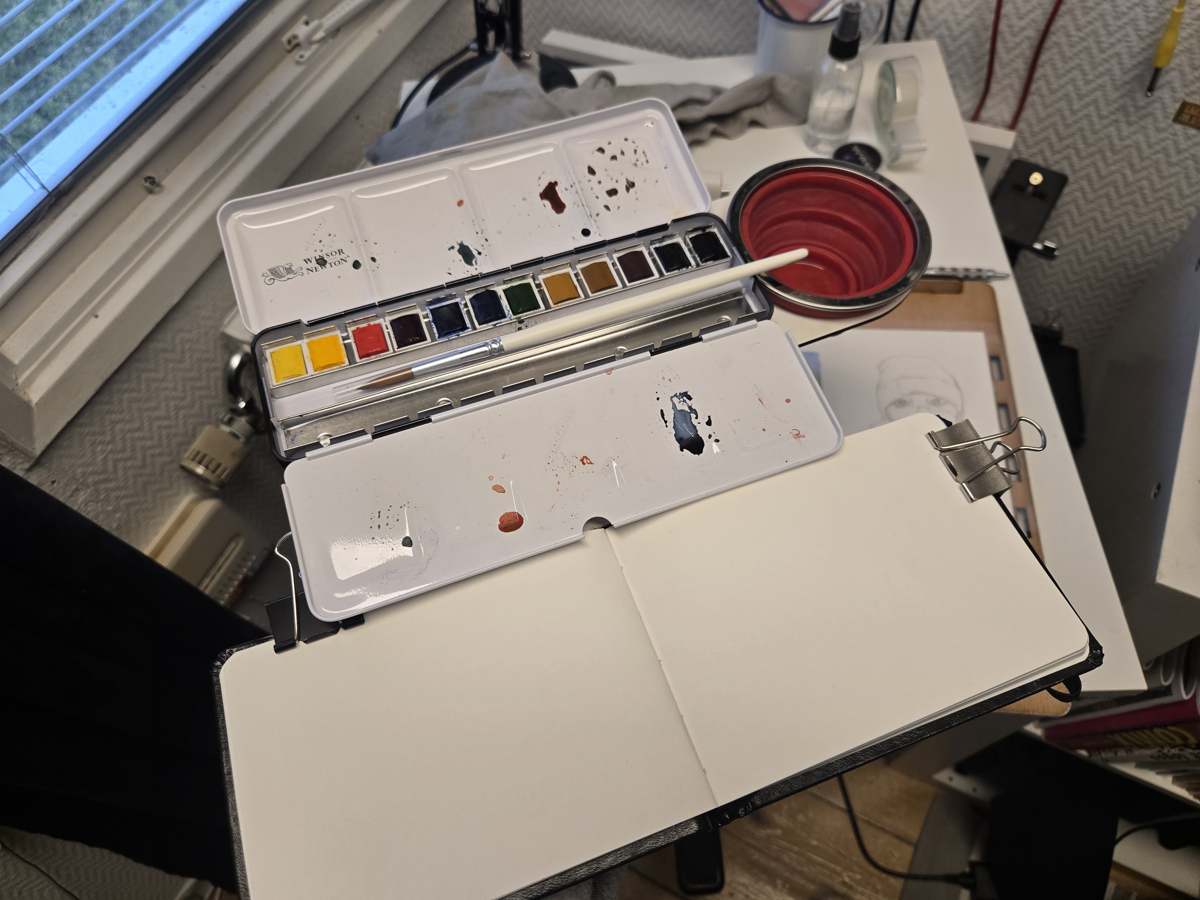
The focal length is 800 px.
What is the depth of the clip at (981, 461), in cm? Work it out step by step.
Edge pixels: (947, 468), (1045, 435)
Real size ≈ 4.2 cm
Size in pixels = √((1045 - 947)² + (468 - 435)²) = 103 px
Depth = focal length · real size / size in pixels = 800 · 4.2 / 103 = 32.6 cm
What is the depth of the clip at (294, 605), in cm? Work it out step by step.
Edge pixels: (284, 535), (363, 624)
Real size ≈ 4.5 cm
Size in pixels = √((363 - 284)² + (624 - 535)²) = 119 px
Depth = focal length · real size / size in pixels = 800 · 4.5 / 119 = 30.3 cm
